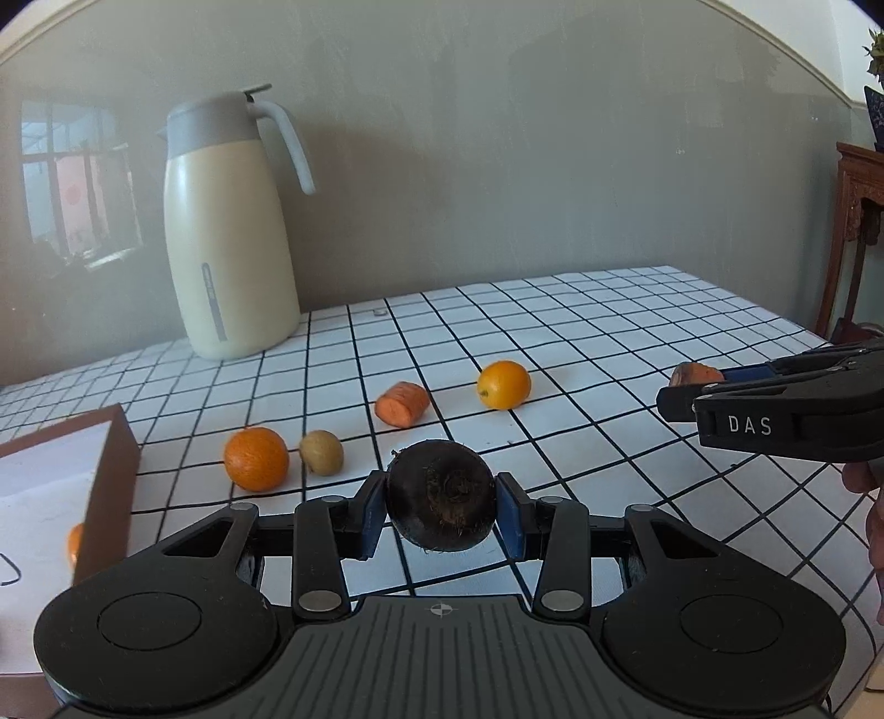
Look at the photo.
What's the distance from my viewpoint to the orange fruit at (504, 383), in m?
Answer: Looks like 0.267 m.
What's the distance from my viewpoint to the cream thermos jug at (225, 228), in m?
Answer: Looks like 0.326 m.
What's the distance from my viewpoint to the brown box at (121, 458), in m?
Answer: Looks like 0.210 m.
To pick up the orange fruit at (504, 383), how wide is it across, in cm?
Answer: 3.7 cm, roughly.
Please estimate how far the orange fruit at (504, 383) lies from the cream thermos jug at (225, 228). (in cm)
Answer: Estimated: 28.5 cm.
